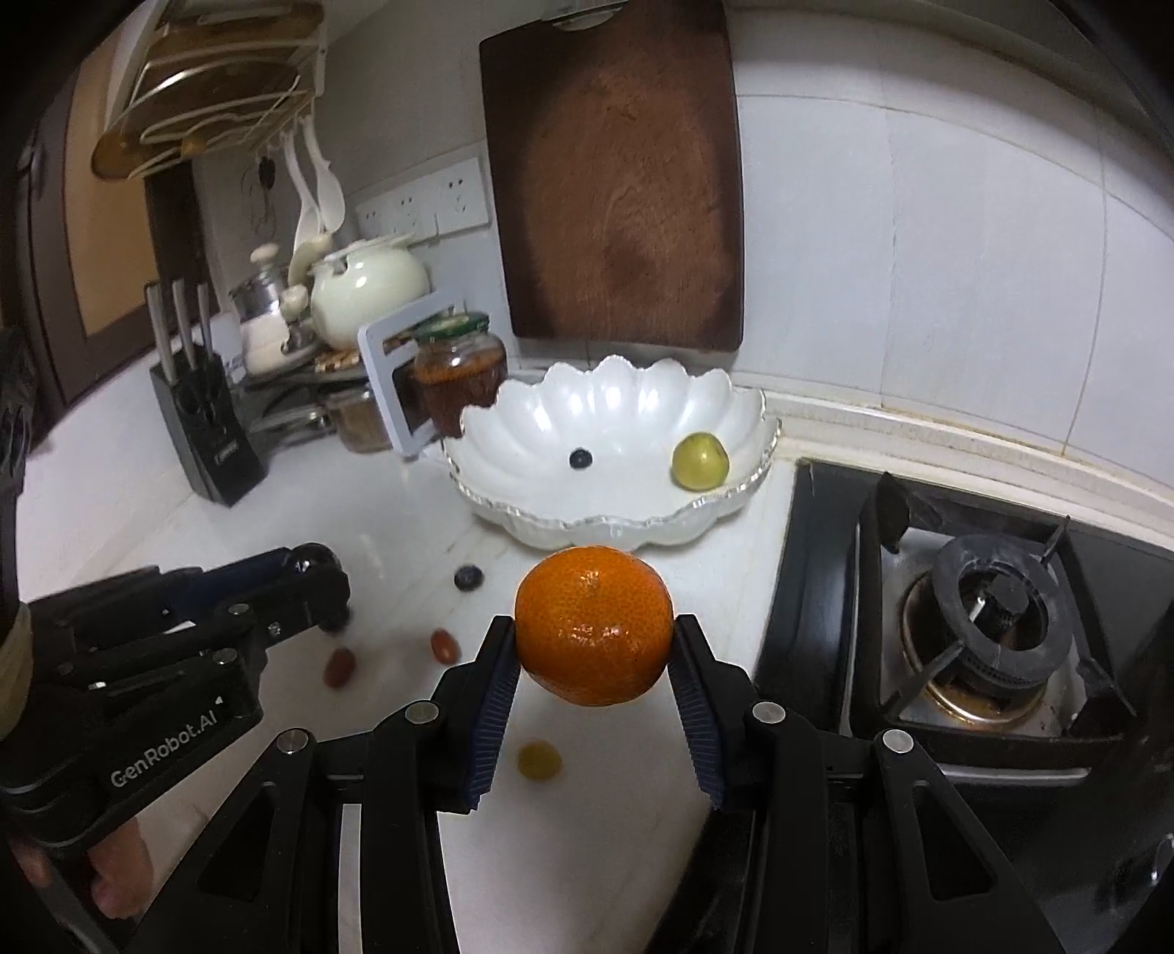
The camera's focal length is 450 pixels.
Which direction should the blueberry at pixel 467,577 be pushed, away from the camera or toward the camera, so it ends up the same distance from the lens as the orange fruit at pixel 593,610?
Toward the camera
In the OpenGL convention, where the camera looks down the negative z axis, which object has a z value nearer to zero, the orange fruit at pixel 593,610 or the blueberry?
The orange fruit
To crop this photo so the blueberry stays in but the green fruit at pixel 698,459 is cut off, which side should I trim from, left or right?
Right
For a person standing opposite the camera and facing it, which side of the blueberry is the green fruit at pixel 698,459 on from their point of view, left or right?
Left
